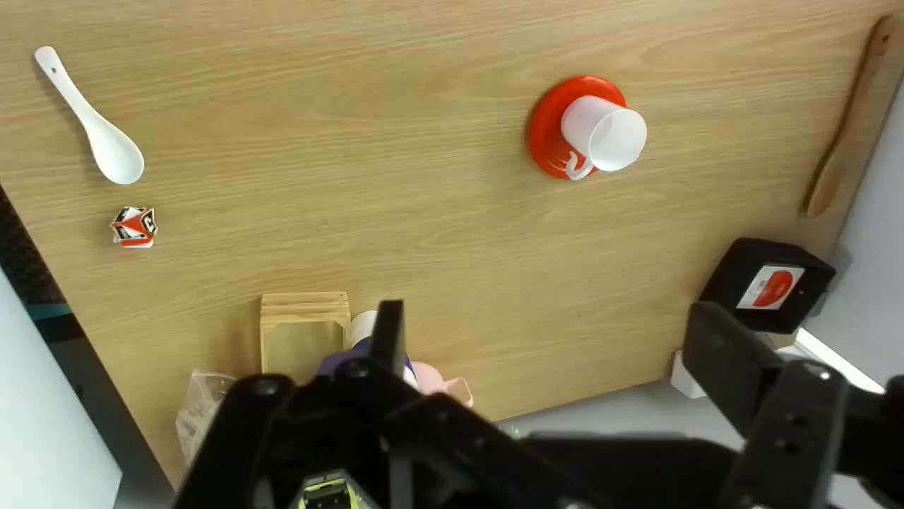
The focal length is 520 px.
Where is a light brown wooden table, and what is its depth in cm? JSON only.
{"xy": [352, 177], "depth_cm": 63.9}
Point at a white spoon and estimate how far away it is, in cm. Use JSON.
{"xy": [92, 120], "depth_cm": 53.1}
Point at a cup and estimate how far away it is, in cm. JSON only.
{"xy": [592, 126], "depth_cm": 60.7}
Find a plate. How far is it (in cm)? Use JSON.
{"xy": [546, 131], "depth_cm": 66.1}
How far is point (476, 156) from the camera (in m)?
0.666
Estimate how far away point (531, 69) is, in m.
0.624
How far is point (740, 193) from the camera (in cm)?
81.3
